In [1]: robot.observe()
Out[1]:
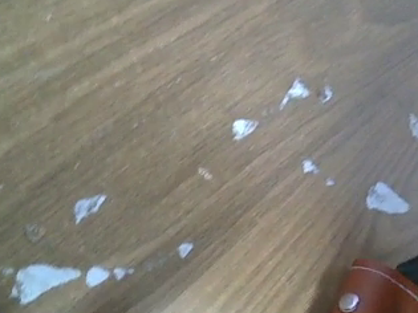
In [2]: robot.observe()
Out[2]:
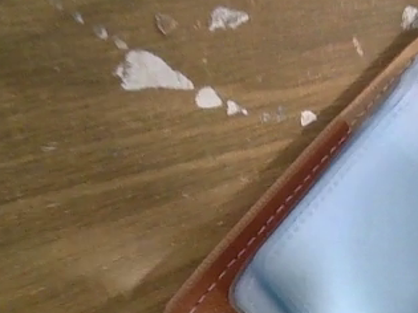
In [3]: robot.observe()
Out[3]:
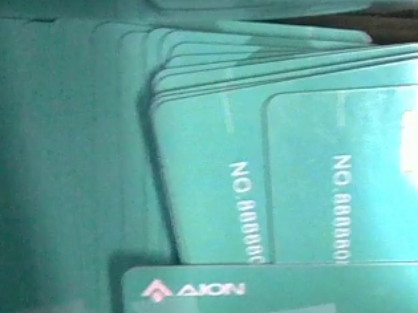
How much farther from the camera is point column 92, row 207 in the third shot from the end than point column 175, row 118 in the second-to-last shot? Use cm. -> 2.2 centimetres
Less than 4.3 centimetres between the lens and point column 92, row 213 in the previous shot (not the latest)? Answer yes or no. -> no
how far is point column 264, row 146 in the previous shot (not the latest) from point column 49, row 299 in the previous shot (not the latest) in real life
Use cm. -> 5.1 centimetres
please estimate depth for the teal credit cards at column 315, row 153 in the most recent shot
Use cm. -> 9.0 centimetres
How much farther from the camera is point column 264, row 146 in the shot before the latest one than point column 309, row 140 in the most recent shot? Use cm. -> 2.1 centimetres
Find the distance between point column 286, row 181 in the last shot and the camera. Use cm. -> 9.2 centimetres
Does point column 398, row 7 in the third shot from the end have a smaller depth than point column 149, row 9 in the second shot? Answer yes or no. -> no
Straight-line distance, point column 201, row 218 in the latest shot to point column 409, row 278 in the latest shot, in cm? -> 4.1 centimetres
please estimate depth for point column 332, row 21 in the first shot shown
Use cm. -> 17.5 centimetres
